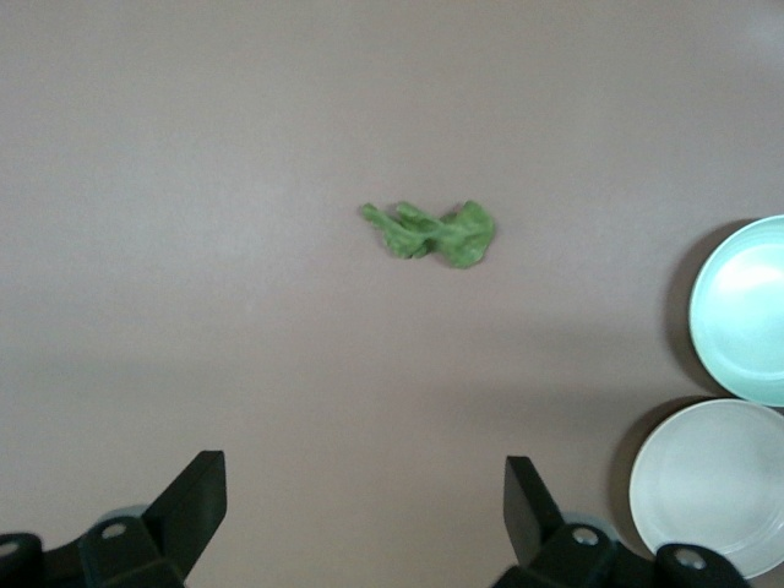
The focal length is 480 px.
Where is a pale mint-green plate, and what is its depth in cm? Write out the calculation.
Location: (736, 312)
Endpoints: (736, 232), (736, 395)
Span in pixels = 395 - 232 = 163 px
Actual span ≈ 16.9 cm
Distance from the camera = focal length · actual span / span in pixels = 480 · 16.9 / 163 = 49.8 cm
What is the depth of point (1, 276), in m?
0.51
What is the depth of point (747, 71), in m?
0.49
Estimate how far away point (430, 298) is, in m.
0.51
